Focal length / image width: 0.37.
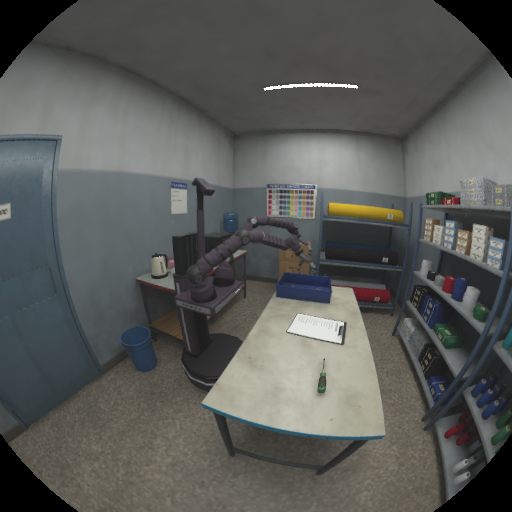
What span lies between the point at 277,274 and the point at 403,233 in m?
2.557

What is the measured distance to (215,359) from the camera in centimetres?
137.0

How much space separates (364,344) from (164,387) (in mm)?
1593

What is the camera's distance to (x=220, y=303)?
112.3cm

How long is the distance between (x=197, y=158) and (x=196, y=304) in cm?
218.4

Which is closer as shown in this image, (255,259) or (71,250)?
(71,250)

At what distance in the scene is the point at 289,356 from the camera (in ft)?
2.488

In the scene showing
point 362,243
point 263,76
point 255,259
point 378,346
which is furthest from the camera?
point 255,259

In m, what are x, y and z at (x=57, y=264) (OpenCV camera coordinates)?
(-1.501, 0.064, 0.845)

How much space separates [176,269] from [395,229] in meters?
3.408

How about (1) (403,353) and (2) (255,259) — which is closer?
(1) (403,353)

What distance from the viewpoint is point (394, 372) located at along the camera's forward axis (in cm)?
125.8

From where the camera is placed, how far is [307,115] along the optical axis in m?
2.273

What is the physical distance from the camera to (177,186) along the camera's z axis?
6.850ft

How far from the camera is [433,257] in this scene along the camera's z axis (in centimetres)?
164.2

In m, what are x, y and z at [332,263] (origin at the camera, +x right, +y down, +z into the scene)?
(1.050, 0.103, 2.429)

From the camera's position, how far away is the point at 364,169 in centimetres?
263.5

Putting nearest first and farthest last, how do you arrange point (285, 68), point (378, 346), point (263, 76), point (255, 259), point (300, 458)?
point (300, 458) < point (285, 68) < point (263, 76) < point (378, 346) < point (255, 259)

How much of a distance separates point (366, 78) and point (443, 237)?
180.3 cm

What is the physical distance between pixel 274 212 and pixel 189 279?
261.6 cm

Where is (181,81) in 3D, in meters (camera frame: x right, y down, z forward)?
(-0.841, -1.969, 1.341)

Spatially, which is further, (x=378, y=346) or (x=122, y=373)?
(x=378, y=346)

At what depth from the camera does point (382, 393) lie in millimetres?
1068
